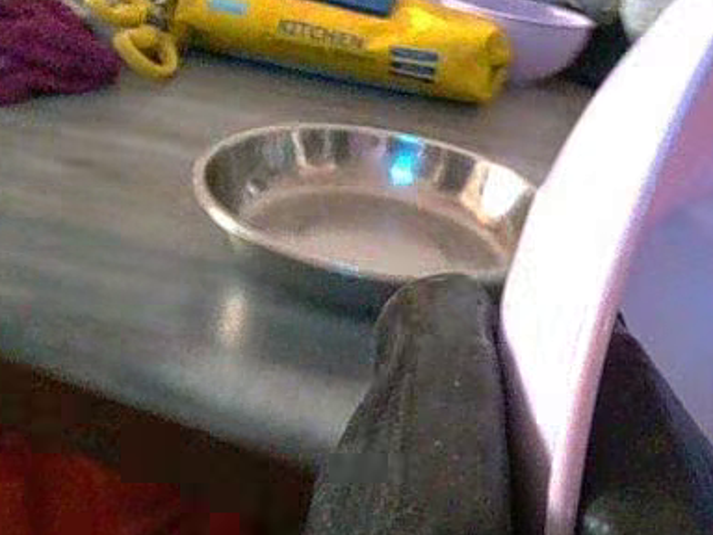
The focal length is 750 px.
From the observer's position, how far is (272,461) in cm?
24.6

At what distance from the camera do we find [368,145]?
1.252ft

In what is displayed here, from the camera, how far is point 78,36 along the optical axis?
0.46 metres

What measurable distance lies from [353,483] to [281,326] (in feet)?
0.71

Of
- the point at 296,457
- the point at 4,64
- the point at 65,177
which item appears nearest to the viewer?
the point at 296,457

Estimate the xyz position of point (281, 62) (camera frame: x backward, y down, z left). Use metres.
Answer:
(-0.570, -0.154, 0.056)

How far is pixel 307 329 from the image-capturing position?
27.7cm

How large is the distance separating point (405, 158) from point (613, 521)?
331 millimetres

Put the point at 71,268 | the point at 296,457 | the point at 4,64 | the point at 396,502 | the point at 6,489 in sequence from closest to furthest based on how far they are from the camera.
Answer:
the point at 396,502 → the point at 296,457 → the point at 71,268 → the point at 4,64 → the point at 6,489

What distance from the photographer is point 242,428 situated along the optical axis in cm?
24.3

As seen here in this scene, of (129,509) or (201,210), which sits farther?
(129,509)

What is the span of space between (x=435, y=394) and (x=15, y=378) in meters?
0.25

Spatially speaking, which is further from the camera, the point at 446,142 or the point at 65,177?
the point at 446,142

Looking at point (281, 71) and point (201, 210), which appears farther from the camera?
point (281, 71)

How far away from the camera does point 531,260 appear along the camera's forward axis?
3.16 inches

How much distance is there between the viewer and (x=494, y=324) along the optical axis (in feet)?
0.27

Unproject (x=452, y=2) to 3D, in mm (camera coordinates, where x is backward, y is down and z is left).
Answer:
(-636, -226, -82)

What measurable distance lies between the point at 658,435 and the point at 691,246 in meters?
0.07

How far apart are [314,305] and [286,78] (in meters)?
0.32

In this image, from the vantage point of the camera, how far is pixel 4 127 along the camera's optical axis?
407mm

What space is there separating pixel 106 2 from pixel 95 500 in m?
0.34

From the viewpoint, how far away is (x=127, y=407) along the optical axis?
0.851 ft

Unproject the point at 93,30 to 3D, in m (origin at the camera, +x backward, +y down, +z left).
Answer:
(-0.492, -0.151, 0.166)
